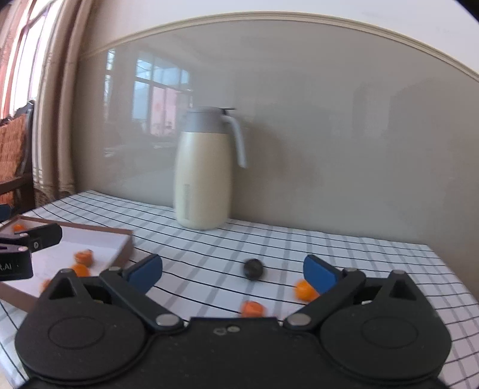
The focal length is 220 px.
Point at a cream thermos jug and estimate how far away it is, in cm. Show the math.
Location: (203, 168)
Opposite edges: (206, 229), (214, 107)
Apparent size = sqrt((214 - 206)^2 + (229 - 107)^2) = 122 px
Actual size: about 26.6 cm
Depth = focal length * actual size / apparent size = 220 * 26.6 / 122 = 48.0 cm
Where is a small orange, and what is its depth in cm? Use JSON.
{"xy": [305, 292], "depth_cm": 28.4}
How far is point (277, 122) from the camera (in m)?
0.503
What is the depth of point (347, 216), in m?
0.512
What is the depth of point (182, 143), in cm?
47.1
